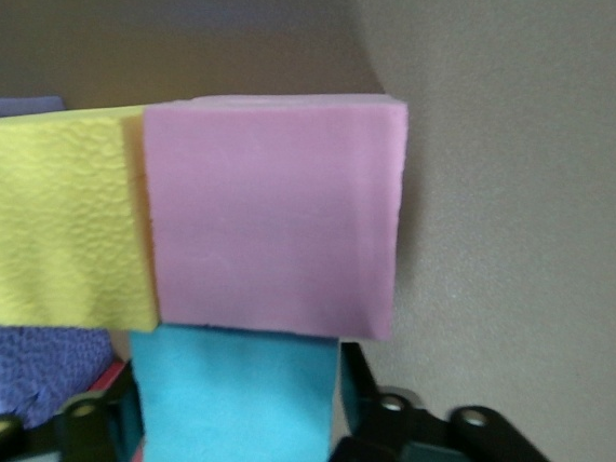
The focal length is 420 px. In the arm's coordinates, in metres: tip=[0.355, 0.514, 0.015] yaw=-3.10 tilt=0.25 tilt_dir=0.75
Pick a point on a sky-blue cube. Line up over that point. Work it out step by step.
Sky-blue cube: pixel (235, 397)
Spot straight below the gripper: (249, 356)
Gap right in the picture ≈ 0.006 m (measured parallel to the ground, though from here the point appears left of the landing spot)
Gap up in the picture ≈ 0.017 m (measured parallel to the ground, though from here the point appears below the landing spot)
Picture right, in the arm's axes = (cos(yaw), sin(yaw)) = (cos(-3.10), sin(-3.10)) = (-0.999, -0.042)
Picture up, in the arm's axes = (-sin(yaw), cos(yaw)) = (0.042, -0.999)
Move = gap right × picture right + gap up × picture up = 0.006 × (-0.999, -0.042) + 0.017 × (0.042, -0.999) = (-0.005, -0.017) m
Target = tip + move = (0.355, 0.514) + (-0.005, -0.017) = (0.350, 0.497) m
Distance to move = √((-0.005)² + (-0.017)²) = 0.018 m
Lined up already (within 0.02 m)? 0.018 < 0.02, so yes
